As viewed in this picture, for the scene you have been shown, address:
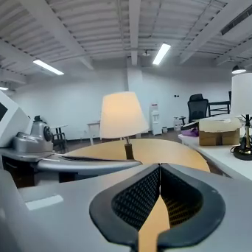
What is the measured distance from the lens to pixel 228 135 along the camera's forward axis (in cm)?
46.3

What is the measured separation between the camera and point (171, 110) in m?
4.023

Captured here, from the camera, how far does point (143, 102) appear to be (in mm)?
3989

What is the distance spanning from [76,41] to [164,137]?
380.1 centimetres

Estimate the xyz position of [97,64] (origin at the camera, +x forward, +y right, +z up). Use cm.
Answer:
(394.0, -118.3, 226.7)

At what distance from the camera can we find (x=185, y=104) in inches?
154.92

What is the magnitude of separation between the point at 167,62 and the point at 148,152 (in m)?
4.208

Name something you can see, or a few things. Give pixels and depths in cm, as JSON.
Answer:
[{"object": "lamp", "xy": [121, 117], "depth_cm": 42.1}]

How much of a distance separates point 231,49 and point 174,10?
3.105 m

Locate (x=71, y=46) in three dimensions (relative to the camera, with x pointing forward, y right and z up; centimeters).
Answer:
(240.4, -150.2, 191.2)

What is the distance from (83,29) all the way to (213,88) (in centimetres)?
519.9

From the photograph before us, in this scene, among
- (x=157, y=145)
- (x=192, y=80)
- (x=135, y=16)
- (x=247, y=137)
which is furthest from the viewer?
(x=192, y=80)

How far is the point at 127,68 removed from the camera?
12.333 feet

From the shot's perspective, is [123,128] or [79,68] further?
[79,68]

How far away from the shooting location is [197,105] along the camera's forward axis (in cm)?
210.7

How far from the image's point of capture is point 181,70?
3683 millimetres

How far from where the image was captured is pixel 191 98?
2.191m

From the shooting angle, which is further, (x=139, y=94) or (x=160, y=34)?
(x=139, y=94)
